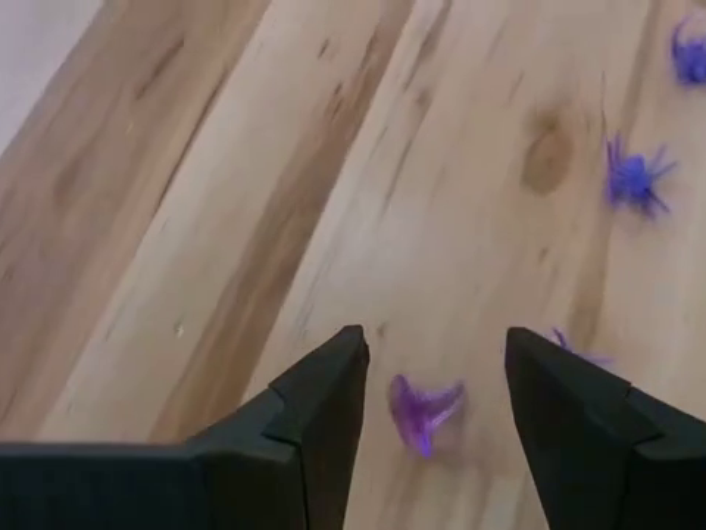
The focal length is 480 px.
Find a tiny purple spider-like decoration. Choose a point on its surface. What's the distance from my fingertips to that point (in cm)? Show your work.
Where the fingertips would meet: pixel (442, 352), depth ≈ 11.0 cm
Tiny purple spider-like decoration: pixel (419, 410), depth ≈ 14.2 cm
Forward = object depth − fingertip depth = 14.2 − 11.0 = 3.2 cm
Right of the fingertips ≈ -0.4 cm
Down from the fingertips ≈ 2.3 cm
Total distance = √(forward² + right² + down²) = √(3.2² + (-0.4)² + 2.3²) = 4.0 cm
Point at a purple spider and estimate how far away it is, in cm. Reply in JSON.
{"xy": [697, 52], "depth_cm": 19.6}
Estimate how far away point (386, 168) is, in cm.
15.5
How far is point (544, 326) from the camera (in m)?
0.156
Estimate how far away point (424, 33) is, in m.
0.169
